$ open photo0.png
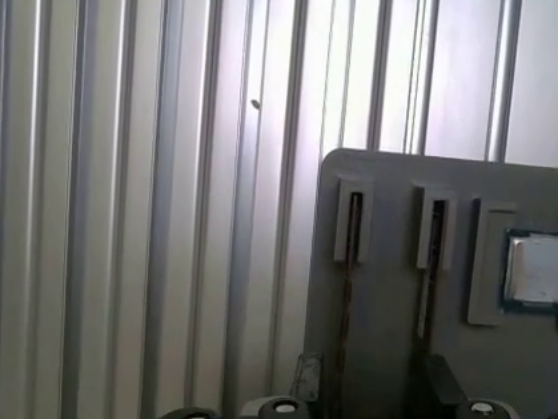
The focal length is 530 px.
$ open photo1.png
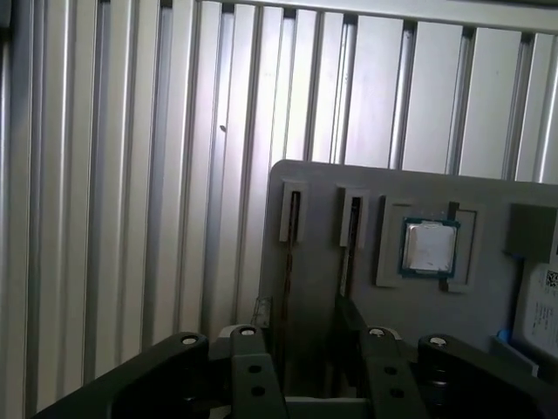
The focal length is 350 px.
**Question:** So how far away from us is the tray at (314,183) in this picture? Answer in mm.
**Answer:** 221

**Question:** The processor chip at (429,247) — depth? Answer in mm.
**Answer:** 216

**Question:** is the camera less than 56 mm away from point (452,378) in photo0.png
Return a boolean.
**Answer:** False

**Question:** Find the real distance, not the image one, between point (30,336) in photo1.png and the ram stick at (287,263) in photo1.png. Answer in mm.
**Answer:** 188

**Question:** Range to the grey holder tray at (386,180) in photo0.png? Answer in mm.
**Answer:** 240

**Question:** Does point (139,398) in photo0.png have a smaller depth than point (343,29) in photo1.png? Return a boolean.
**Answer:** False

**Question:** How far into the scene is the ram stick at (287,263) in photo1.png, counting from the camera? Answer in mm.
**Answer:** 223

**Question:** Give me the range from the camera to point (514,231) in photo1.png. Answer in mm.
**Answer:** 219

